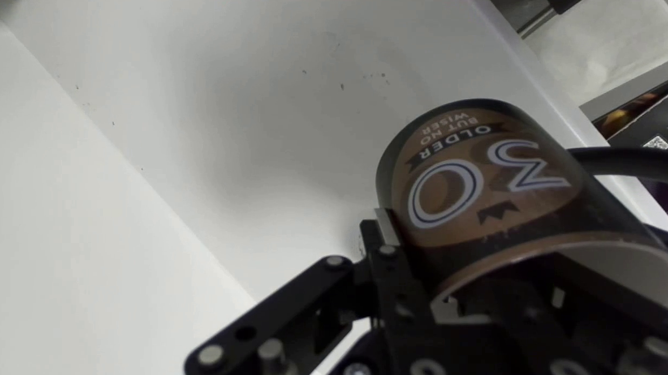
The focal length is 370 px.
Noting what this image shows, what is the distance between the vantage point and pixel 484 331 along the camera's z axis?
0.088 m

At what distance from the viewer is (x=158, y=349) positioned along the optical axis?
548 millimetres

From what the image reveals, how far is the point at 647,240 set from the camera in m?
0.105

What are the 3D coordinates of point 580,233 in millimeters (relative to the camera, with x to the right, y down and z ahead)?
(68, 12, 103)

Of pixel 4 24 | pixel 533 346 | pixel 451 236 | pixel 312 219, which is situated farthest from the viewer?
pixel 4 24

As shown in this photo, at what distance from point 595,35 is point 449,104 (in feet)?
0.938

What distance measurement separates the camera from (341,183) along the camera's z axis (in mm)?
387

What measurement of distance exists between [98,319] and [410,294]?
0.581 meters

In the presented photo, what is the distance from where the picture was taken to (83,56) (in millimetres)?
531

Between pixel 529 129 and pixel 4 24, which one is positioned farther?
pixel 4 24

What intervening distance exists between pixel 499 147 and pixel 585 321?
60mm

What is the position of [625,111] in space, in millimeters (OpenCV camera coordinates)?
(297, -78, 385)

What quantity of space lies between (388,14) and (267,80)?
0.470ft

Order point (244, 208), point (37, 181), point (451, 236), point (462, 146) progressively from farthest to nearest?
point (37, 181), point (244, 208), point (462, 146), point (451, 236)

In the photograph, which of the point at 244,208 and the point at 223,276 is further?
the point at 223,276

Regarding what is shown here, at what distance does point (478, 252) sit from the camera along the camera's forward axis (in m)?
0.110

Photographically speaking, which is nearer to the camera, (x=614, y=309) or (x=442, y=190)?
(x=614, y=309)

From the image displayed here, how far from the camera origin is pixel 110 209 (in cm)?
59.2

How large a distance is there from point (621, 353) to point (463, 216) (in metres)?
0.051

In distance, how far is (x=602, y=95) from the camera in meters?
0.377

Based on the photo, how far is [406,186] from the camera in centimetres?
14.8

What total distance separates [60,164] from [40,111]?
0.324 feet

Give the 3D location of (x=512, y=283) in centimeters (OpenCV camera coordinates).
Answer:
(4.7, 2.5, 9.9)
